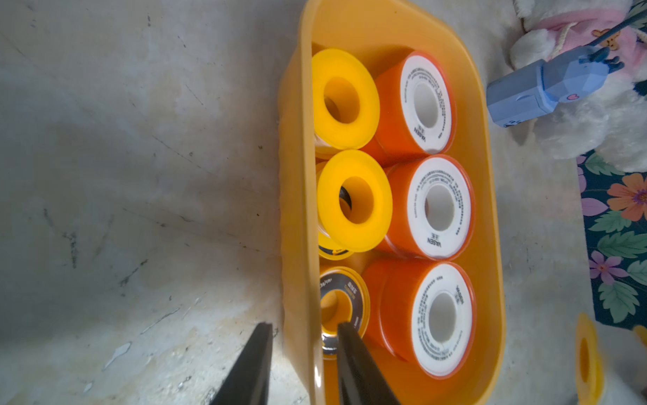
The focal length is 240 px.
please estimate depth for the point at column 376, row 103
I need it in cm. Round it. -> The camera is 16 cm from the point at column 376, row 103.
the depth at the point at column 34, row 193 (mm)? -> It's 104 mm away.
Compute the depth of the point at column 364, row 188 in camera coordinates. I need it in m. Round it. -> It's roughly 0.15 m from the lens.
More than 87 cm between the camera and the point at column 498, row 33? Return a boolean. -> false
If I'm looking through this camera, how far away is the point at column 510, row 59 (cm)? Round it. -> Looks like 38 cm.
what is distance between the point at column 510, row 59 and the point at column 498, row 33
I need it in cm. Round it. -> I'd say 4 cm.
